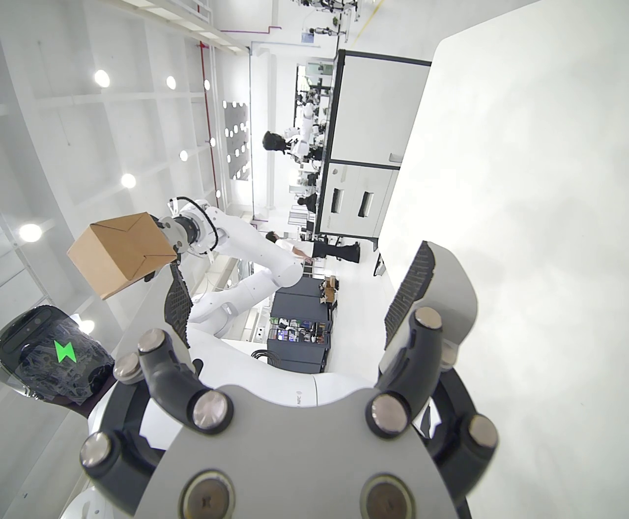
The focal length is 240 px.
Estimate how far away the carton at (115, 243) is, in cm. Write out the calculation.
True size ≈ 8.5 cm
Endpoints: (102, 220), (137, 280)
Apparent size = √((137 − 102)² + (280 − 220)²) = 69 px
Depth = focal length × true size ÷ apparent size = 240 × 8.5 ÷ 69 = 29.6 cm
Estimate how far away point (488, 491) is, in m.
0.256
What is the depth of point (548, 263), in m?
0.237
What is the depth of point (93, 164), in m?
3.045
